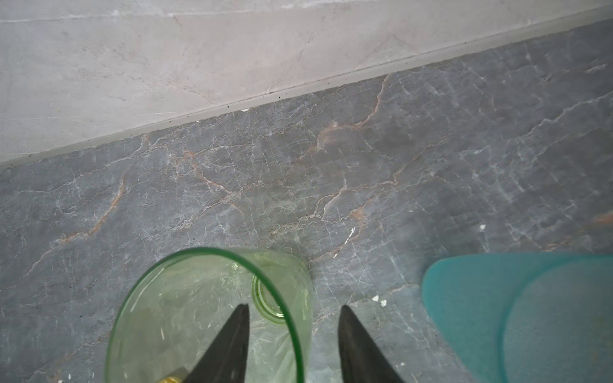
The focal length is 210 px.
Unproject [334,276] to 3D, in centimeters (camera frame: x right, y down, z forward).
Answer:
(4.0, 7.8, 20.7)

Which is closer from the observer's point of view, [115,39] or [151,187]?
[115,39]

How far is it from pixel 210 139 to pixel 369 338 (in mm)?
251

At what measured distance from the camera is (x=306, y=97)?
0.808 ft

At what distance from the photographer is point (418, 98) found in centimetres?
22.0

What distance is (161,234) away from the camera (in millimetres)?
254

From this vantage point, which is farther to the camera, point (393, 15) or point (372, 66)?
point (372, 66)

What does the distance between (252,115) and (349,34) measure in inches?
5.09

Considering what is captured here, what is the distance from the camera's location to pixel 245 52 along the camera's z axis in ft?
0.710

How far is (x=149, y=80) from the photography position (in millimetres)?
237

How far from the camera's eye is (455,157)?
204mm

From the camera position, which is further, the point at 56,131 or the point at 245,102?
the point at 56,131

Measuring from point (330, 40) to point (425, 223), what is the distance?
191 mm

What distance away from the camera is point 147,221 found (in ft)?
0.855

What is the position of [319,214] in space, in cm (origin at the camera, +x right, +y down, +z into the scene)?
(2.7, 2.3, 22.0)

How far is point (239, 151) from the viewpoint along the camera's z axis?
251 mm

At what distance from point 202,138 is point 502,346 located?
290 mm
